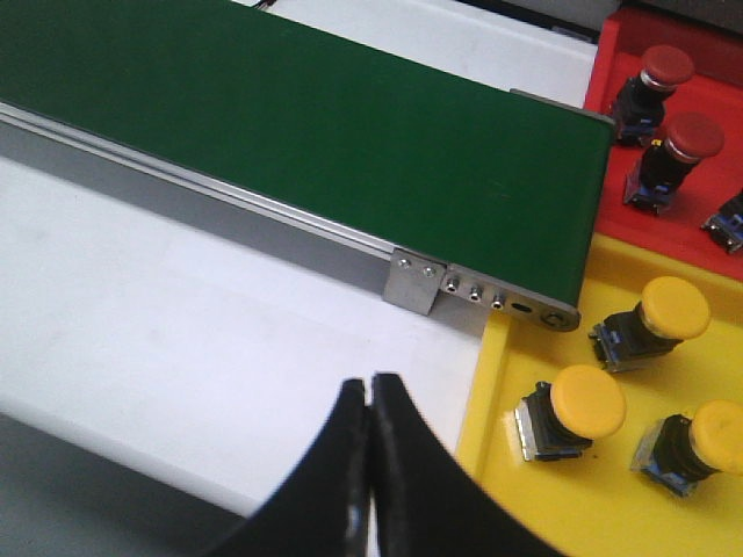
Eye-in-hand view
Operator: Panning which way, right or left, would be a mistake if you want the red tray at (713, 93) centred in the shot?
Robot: left
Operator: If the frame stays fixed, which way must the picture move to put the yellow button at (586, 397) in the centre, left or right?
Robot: left
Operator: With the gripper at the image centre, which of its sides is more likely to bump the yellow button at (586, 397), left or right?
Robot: right
